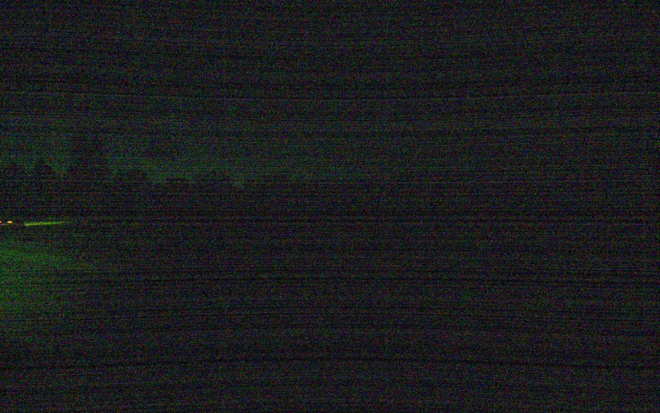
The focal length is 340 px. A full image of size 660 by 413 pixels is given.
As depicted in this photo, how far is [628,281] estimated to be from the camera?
8.08 metres

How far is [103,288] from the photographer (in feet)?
23.4

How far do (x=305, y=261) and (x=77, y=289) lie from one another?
6537 millimetres

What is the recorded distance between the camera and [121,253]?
1361 centimetres

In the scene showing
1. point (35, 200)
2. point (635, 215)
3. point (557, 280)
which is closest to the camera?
point (557, 280)

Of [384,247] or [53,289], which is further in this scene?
[384,247]

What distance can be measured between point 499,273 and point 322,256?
20.5 feet

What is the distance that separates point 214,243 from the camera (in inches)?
727

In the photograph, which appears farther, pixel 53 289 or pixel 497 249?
pixel 497 249

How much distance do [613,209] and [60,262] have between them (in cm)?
4726

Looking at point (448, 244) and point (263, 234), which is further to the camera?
point (263, 234)

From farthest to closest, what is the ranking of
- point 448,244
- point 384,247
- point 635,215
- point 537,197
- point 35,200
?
point 35,200 → point 537,197 → point 635,215 → point 448,244 → point 384,247

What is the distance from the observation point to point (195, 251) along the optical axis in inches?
598

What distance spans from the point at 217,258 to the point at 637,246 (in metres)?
16.4

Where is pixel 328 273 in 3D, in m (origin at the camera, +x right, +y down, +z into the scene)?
(-0.06, 1.48, 8.54)

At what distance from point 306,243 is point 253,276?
31.5 feet

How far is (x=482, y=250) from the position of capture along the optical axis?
573 inches

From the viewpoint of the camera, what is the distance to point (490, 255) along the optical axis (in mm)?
12651

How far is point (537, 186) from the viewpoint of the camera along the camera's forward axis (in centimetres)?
4918

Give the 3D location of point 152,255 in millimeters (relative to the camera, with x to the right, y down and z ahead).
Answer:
(-6899, 1571, 13070)

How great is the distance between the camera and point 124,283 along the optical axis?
7.79 meters

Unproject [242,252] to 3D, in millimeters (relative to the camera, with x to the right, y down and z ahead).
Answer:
(-3854, 1679, 14796)

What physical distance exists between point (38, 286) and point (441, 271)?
9.74 meters
